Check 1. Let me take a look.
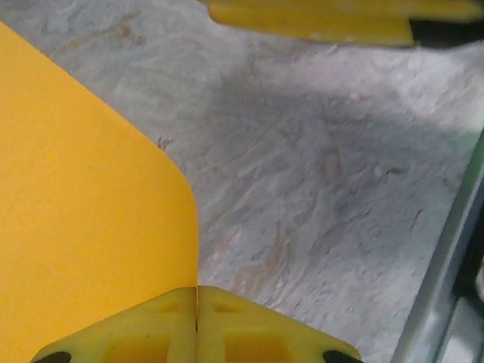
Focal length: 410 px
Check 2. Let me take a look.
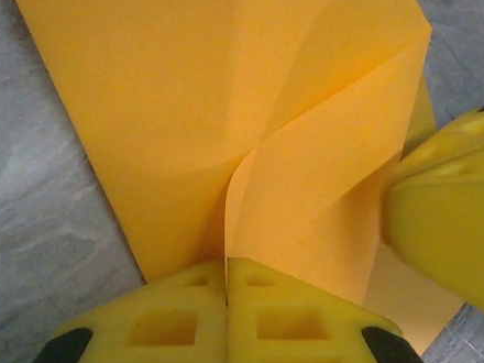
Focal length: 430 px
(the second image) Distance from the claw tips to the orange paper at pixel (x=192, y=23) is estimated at 5.5 cm.
